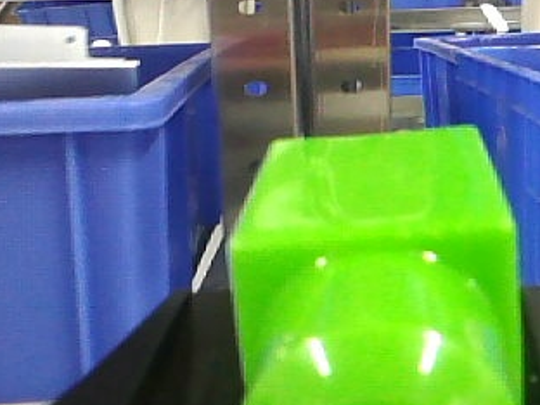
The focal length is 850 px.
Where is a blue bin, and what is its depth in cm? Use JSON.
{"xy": [16, 234], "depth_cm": 40.0}
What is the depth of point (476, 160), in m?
0.106
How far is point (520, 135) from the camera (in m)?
0.530
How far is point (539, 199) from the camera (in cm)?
51.4
